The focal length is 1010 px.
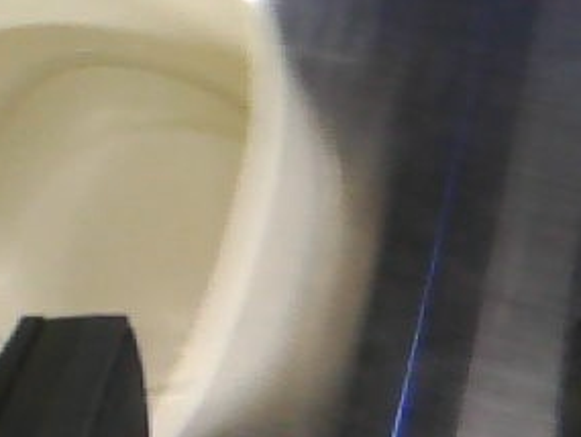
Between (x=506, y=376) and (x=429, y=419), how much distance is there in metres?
0.024

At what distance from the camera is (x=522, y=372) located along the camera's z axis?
0.906 ft

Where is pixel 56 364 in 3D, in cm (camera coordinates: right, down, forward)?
(-2.3, 1.4, 10.2)

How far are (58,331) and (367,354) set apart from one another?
0.611ft

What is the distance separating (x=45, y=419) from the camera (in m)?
0.095

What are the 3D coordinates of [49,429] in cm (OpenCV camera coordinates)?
(-2.1, 1.9, 9.4)

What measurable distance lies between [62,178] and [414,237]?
10.8cm

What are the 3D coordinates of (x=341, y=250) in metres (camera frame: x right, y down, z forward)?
(0.015, 0.009, 0.294)

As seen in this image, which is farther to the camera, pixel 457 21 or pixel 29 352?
pixel 457 21

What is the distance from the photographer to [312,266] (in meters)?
0.293

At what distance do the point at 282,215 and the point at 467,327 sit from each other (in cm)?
9.3

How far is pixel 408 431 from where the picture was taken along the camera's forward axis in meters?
0.278

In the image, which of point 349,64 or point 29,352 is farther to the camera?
point 349,64

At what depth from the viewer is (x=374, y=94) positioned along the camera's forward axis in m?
0.303

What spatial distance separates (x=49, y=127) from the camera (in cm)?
30.9

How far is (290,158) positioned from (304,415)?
0.097 m

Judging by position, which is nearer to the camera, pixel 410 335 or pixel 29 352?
pixel 29 352

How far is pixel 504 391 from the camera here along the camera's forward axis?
275 mm

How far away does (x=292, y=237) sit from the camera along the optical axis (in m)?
0.218

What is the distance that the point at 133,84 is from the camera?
305 mm

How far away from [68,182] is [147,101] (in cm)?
3.4
